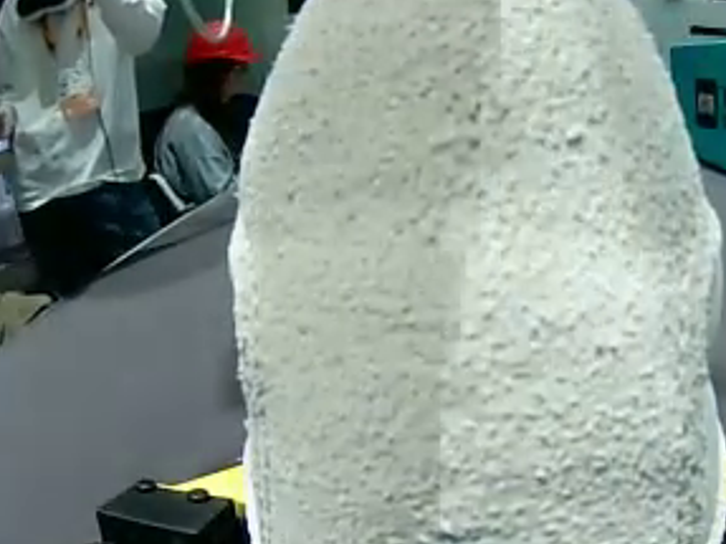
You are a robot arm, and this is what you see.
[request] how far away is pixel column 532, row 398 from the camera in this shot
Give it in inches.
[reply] around 2.1 inches
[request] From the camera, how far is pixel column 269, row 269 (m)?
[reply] around 0.067 meters
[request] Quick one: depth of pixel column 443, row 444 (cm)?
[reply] around 5.5 centimeters
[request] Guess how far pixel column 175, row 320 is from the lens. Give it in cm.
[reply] around 32.3 centimeters
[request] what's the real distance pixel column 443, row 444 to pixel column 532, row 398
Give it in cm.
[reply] around 1.1 centimeters
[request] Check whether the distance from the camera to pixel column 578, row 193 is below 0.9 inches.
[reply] no
